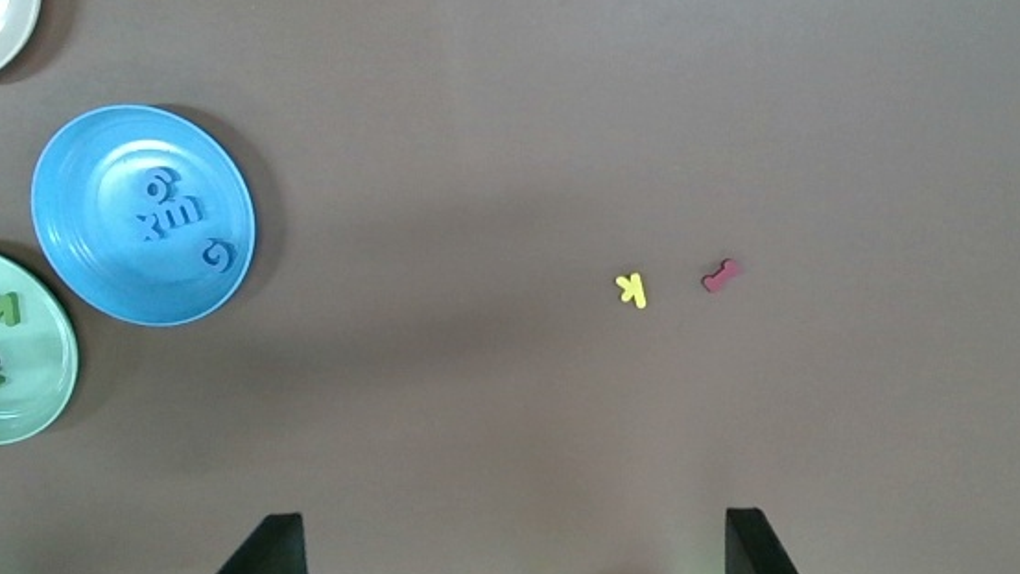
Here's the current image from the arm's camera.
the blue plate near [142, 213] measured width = 19.8 cm
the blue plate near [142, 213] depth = 64.0 cm
